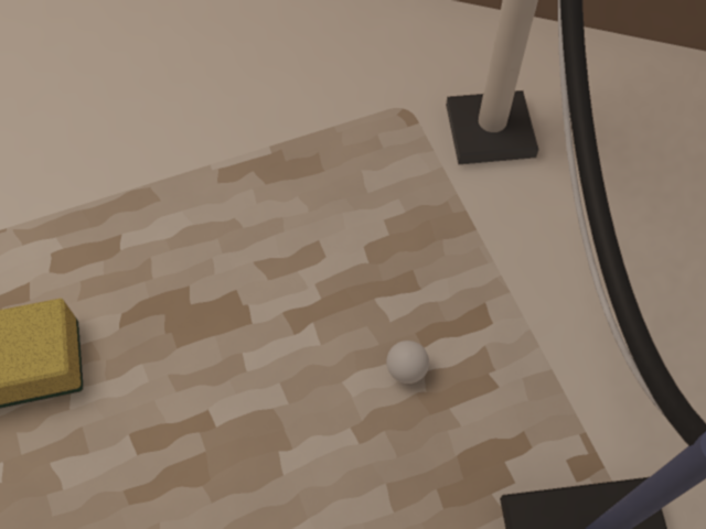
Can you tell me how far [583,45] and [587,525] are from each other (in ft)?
0.94

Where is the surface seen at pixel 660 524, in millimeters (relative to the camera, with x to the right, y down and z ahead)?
(189, 160, 505)

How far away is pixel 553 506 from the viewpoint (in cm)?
51.1

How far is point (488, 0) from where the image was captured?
0.73m

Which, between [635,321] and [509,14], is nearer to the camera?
[635,321]

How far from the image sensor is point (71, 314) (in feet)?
1.87

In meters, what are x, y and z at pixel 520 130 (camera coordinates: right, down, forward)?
(0.131, -0.105, 0.649)

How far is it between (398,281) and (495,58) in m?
0.17

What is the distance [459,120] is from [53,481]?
392 mm

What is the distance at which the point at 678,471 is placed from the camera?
1.141 ft

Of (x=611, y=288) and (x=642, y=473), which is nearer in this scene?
(x=611, y=288)

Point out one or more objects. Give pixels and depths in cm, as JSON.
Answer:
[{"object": "sponge", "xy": [4, 358], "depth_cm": 53.7}, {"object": "ball", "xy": [407, 362], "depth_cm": 54.3}]

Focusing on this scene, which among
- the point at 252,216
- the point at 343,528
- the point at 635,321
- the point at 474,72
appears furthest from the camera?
the point at 474,72

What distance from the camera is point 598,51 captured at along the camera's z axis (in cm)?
70.8

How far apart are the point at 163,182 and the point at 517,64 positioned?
0.28 meters

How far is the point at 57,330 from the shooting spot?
1.793 ft

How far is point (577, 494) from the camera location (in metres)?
0.51

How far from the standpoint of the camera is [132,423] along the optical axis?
55.4 centimetres
